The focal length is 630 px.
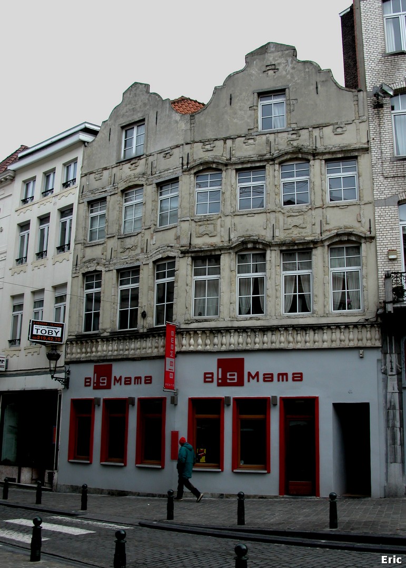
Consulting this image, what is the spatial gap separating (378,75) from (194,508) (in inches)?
548

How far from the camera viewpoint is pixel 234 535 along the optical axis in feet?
40.3

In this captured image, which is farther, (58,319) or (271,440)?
(58,319)

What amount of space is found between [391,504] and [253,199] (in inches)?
390

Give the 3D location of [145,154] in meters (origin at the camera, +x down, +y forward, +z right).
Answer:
(-4.67, 22.73, -2.06)

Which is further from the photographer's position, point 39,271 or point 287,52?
point 39,271

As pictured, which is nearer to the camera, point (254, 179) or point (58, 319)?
point (254, 179)

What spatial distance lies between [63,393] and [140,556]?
13.1 meters

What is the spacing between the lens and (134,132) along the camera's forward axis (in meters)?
23.6

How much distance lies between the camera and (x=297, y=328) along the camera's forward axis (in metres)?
18.6

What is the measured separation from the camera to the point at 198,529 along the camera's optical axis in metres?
12.9

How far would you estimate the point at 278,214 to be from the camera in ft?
64.6

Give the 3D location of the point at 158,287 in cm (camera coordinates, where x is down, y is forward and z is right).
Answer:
(12, 2144, -150)

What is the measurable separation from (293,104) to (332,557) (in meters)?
14.5

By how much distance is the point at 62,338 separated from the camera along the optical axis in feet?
76.4

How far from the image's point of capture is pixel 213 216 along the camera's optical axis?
20625 millimetres

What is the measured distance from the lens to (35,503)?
717 inches

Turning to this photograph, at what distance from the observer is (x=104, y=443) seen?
2133 centimetres

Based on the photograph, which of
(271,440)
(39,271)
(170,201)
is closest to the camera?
(271,440)

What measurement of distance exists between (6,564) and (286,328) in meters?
10.8

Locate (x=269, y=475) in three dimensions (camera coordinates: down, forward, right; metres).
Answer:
(5.46, 18.05, 1.91)

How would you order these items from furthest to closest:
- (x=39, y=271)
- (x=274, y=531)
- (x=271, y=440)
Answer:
(x=39, y=271)
(x=271, y=440)
(x=274, y=531)

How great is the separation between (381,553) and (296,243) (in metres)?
10.6
